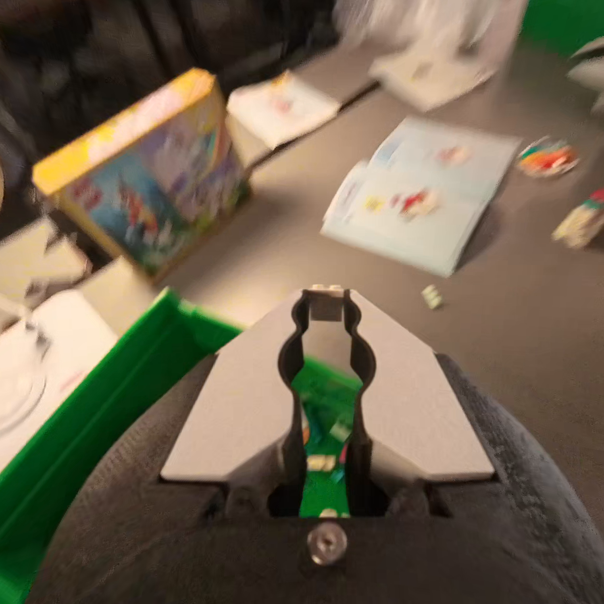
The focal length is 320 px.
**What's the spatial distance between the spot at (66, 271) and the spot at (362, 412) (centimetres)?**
52.0 centimeters

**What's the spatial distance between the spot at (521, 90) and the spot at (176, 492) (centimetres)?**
67.3 centimeters

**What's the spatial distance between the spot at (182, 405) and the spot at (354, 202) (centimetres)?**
37.2 centimeters

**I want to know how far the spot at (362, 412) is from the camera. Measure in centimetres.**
7.4 centimeters

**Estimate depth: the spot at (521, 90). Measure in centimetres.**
49.3 centimeters

